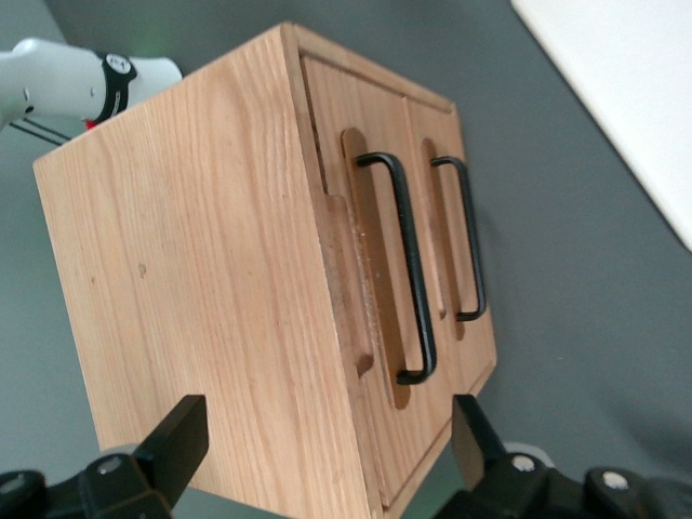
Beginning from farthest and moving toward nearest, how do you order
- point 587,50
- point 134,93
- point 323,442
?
point 134,93, point 587,50, point 323,442

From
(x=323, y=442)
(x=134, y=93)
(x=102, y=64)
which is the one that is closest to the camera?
(x=323, y=442)

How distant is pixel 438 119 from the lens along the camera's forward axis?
0.46 metres

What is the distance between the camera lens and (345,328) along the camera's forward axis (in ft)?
0.83

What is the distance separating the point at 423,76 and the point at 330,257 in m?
0.39

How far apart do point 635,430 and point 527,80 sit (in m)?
0.43

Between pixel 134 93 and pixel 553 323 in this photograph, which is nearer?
pixel 553 323

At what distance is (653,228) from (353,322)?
374 mm

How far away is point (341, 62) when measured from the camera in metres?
0.29

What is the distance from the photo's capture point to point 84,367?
42.8 cm

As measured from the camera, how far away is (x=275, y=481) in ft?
0.98

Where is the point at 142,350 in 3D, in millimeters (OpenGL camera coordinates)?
(-183, -80, -364)

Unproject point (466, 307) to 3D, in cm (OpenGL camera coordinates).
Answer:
(12.4, -5.1, -44.8)

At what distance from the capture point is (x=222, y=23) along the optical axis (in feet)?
2.29

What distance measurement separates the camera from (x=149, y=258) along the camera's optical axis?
0.33 m

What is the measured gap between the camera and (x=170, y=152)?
30.0cm

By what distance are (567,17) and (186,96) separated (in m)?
0.41

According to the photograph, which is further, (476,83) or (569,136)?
(476,83)

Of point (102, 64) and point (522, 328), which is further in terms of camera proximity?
point (102, 64)

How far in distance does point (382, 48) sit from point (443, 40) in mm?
87

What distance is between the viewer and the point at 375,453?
265 mm

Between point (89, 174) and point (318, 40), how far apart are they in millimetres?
236

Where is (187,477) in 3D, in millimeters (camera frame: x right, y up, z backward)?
(-49, -66, -125)
